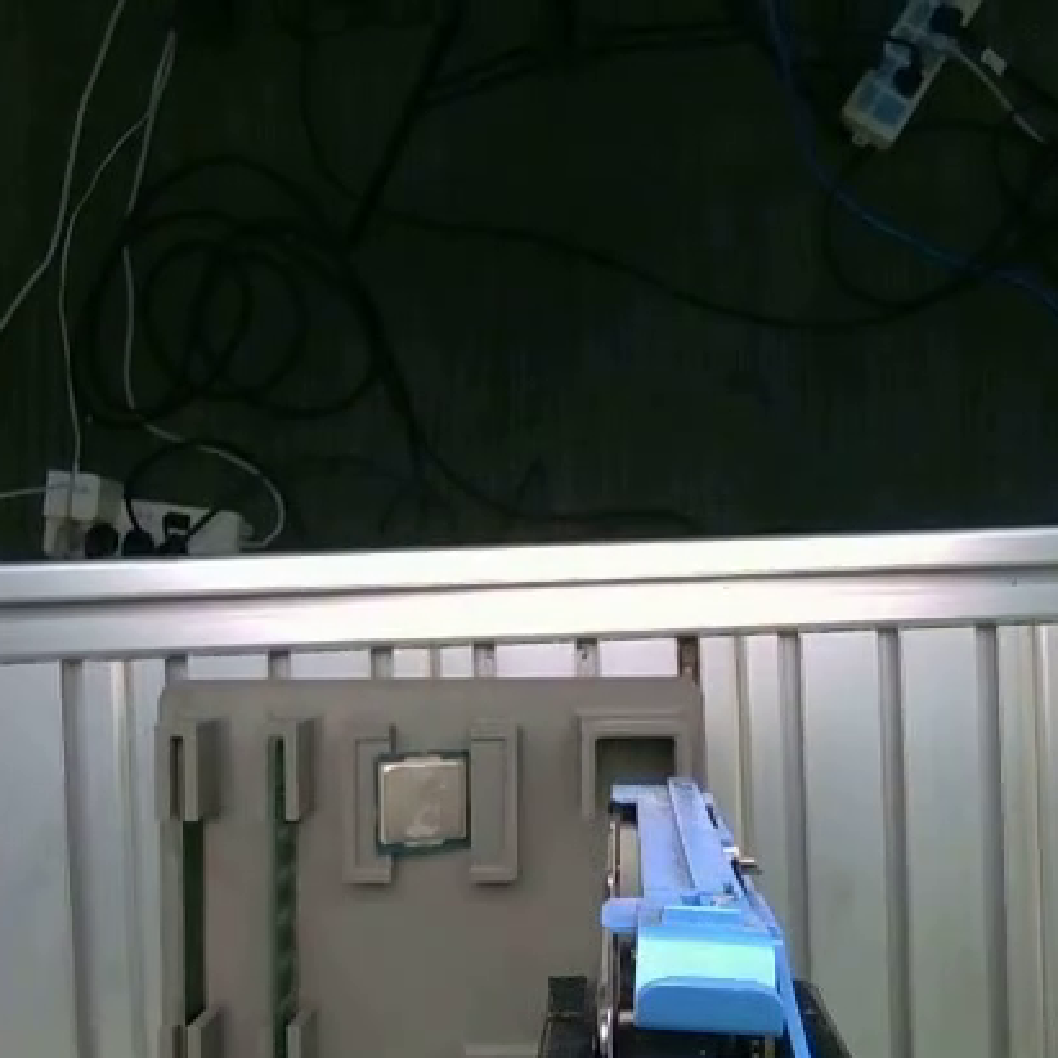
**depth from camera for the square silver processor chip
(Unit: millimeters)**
372 millimeters

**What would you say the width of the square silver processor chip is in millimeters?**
32 millimeters

